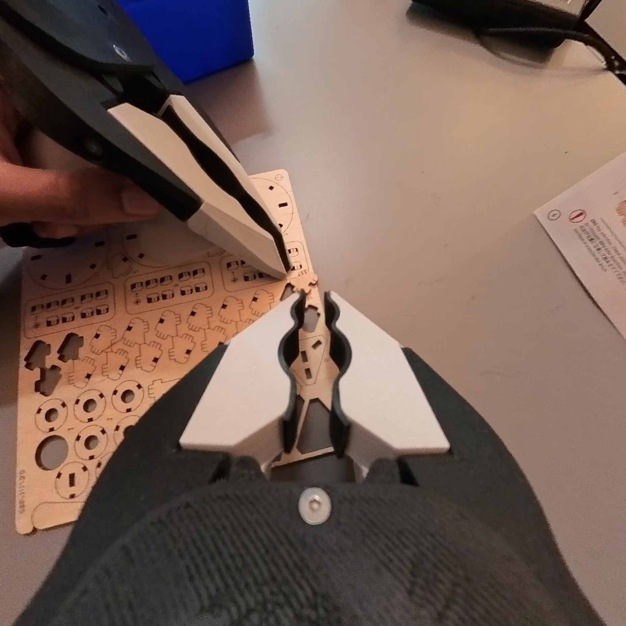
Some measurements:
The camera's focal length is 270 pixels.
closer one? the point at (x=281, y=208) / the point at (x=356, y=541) the point at (x=356, y=541)
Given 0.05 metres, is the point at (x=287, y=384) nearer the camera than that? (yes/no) no
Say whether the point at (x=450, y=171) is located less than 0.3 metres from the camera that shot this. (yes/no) yes
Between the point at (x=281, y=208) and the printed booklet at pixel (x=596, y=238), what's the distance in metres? around 0.194 metres
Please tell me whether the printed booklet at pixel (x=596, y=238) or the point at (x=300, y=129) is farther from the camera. the point at (x=300, y=129)
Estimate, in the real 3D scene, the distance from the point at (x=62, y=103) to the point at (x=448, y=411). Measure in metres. around 0.143 metres
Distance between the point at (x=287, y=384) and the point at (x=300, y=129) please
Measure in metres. around 0.205 metres
